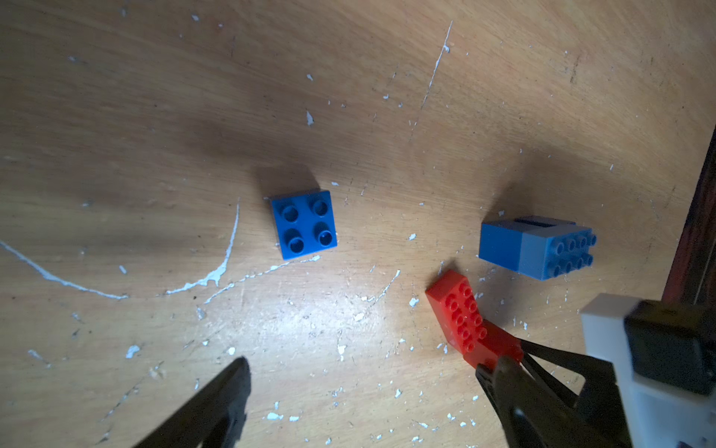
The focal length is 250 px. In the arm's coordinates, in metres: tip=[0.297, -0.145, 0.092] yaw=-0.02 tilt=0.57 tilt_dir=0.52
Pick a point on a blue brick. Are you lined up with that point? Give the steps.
Blue brick: pixel (302, 212)
Spot straight below the gripper: (305, 285)
Error right in the picture ≈ -0.006 m
Error up in the picture ≈ 0.050 m
Picture right, in the arm's axes = (cos(yaw), sin(yaw)) = (cos(-0.02), sin(-0.02)) = (1.000, -0.020)
Picture up, in the arm's axes = (-sin(yaw), cos(yaw)) = (0.020, 1.000)
Move = error right × picture right + error up × picture up = -0.006 × (1.000, -0.020) + 0.050 × (0.020, 1.000) = (-0.005, 0.050) m
Target = tip + move = (0.297, -0.145) + (-0.005, 0.050) = (0.292, -0.095) m
Distance to move = √((-0.005)² + 0.050²) = 0.050 m
Lined up (within 0.02 m)? 0.050 ≥ 0.02, so no
